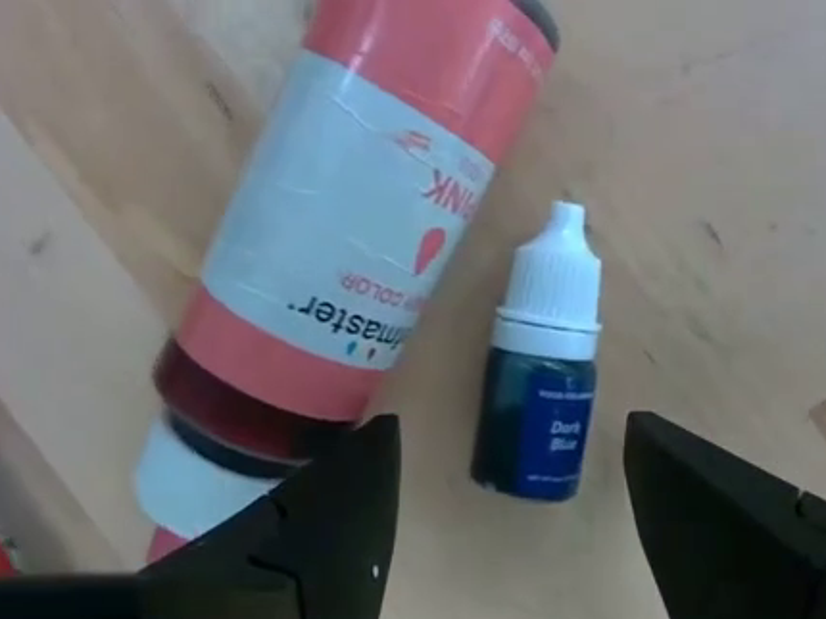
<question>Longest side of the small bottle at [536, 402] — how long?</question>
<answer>About 48 mm.</answer>
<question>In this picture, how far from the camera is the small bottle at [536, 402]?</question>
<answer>96 mm from the camera.</answer>
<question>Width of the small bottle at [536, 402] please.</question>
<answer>Looks like 16 mm.</answer>
